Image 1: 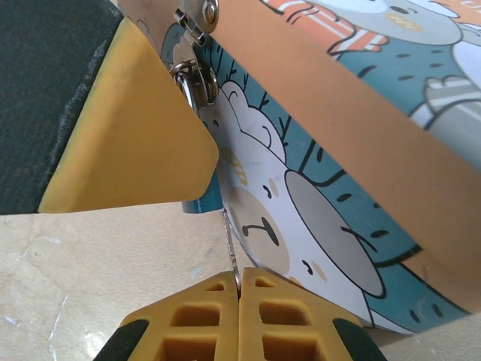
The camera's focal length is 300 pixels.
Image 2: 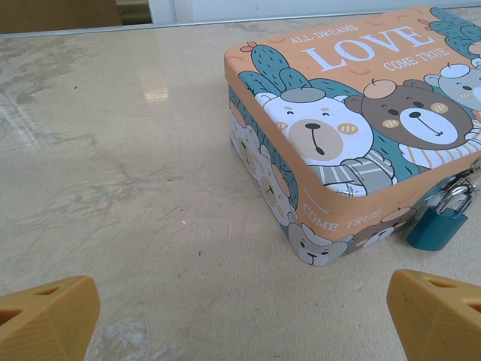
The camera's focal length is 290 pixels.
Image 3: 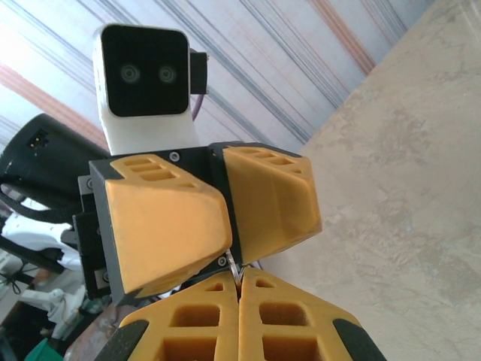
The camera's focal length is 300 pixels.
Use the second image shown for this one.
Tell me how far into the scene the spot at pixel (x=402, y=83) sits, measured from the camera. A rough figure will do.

Looks like 16 cm.

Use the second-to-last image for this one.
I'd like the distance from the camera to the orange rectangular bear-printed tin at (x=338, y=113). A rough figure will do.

About 14 cm.

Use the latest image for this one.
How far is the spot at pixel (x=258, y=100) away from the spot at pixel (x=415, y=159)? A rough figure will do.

Approximately 36 cm.

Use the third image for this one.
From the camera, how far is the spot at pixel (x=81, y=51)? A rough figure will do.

Somewhere near 57 cm.

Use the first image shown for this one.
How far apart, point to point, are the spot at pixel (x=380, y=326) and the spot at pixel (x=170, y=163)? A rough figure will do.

That's roughly 6 cm.

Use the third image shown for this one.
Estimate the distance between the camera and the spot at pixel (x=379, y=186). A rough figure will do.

45 cm, roughly.

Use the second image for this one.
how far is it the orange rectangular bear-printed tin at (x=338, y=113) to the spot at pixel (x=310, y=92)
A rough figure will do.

approx 2 cm

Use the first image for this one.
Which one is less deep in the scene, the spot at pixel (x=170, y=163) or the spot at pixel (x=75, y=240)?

The nearer one is the spot at pixel (x=170, y=163).

